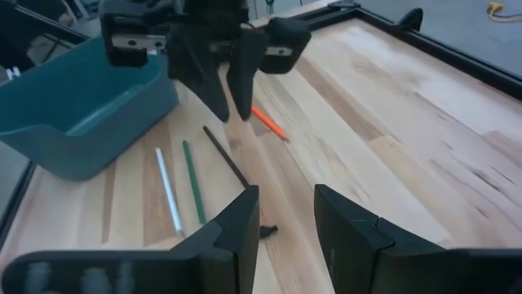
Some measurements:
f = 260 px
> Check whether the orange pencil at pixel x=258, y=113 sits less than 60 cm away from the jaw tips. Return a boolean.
True
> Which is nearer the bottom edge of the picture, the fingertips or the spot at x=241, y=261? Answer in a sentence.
The spot at x=241, y=261 is closer to the bottom edge than the fingertips.
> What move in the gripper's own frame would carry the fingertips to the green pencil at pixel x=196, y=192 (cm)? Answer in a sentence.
The TCP reaches the green pencil at pixel x=196, y=192 after a tool-frame translation of 9.7 cm left, 12.1 cm down and 20.8 cm forward.
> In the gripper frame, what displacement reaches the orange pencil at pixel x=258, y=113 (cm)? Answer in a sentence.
It's 1.8 cm left, 4.7 cm down and 33.8 cm forward in the gripper's frame.
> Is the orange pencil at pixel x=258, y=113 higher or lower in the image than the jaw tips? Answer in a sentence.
The orange pencil at pixel x=258, y=113 is higher in the image.
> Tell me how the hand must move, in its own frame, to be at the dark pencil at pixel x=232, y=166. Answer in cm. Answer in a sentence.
The fingertips will meet the dark pencil at pixel x=232, y=166 after a gripper-frame move of 5.2 cm left, 9.8 cm down and 24.0 cm forward.
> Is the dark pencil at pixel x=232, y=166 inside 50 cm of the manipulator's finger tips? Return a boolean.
True
